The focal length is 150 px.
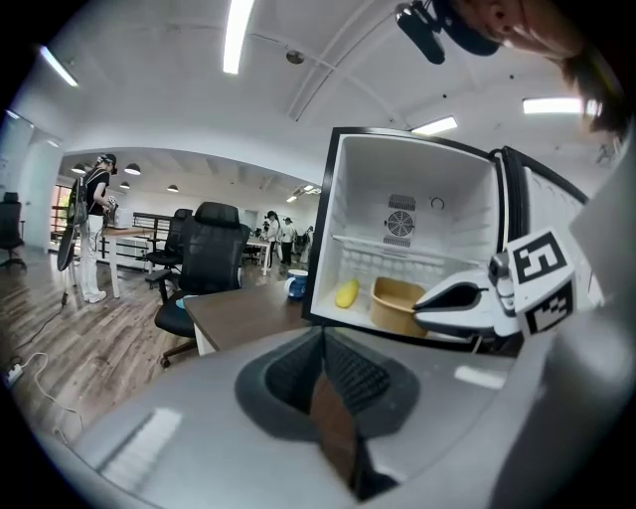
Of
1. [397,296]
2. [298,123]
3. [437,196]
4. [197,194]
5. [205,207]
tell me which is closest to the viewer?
[397,296]

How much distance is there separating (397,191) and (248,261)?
167.47 inches

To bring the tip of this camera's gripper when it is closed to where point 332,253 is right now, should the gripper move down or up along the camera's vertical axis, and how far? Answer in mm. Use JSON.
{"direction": "up", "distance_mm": 56}

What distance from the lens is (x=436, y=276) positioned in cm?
41.8

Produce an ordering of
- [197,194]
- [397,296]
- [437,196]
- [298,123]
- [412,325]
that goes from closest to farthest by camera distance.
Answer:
[412,325] → [397,296] → [437,196] → [298,123] → [197,194]

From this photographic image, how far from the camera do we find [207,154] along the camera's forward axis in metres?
1.904

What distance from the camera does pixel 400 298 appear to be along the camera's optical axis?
0.318 metres

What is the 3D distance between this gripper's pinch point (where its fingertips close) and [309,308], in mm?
232

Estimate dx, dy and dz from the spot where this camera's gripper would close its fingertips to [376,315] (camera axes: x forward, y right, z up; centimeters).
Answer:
(11.8, 8.5, -4.8)

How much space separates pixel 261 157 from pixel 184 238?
7.518 ft

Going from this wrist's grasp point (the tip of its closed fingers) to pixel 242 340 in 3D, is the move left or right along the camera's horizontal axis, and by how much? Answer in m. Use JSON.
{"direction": "left", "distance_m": 0.158}

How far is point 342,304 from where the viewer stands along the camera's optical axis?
34.2 centimetres

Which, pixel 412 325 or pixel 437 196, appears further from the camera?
pixel 437 196

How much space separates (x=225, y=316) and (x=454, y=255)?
0.657 m

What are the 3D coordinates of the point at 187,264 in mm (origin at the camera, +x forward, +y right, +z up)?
(896, -979, -81)

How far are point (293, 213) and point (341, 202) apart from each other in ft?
15.843

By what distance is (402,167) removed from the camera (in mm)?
347

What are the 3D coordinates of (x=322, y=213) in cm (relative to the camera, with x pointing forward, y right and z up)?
(31.5, 0.6, 8.8)

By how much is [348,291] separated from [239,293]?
34.7 centimetres

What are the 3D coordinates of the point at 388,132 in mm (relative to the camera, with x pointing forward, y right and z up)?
(268, 155, 276)

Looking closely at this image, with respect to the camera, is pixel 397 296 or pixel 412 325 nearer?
pixel 412 325

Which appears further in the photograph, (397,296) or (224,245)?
(224,245)

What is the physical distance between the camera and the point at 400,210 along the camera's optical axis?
17.88 inches

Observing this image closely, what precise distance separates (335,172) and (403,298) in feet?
1.074

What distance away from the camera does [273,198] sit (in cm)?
468.6

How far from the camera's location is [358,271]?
498 millimetres

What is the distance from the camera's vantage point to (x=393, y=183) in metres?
0.432
